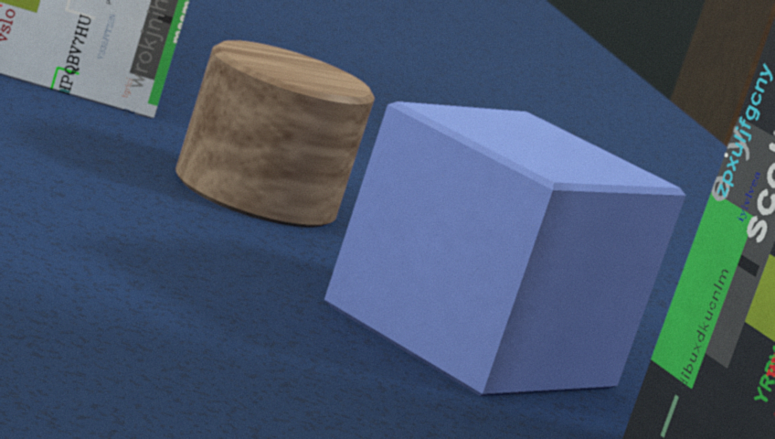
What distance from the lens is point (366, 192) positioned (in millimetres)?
567

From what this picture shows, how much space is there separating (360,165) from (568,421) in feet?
0.599

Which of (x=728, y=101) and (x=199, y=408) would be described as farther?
(x=728, y=101)

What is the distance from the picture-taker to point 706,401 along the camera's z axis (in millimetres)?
507

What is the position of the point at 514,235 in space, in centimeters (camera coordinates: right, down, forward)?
(2.7, 0.3, 54.0)

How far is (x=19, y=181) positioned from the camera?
1.946 ft

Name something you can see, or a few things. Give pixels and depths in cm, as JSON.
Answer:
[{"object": "cylinder", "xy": [274, 133], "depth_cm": 62.1}]

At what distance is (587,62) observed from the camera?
1.006m

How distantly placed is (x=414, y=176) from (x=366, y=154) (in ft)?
0.574

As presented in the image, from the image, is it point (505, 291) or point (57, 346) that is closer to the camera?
point (57, 346)

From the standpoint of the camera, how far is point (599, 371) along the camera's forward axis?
575 millimetres

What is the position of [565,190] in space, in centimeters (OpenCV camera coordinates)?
(3.8, -0.6, 53.6)

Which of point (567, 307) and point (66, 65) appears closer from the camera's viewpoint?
point (567, 307)

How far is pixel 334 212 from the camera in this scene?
2.101ft

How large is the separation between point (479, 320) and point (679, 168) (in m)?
0.325

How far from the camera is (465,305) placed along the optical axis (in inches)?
21.57

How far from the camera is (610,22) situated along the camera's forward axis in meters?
4.954

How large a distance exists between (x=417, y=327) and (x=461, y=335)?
1.3cm
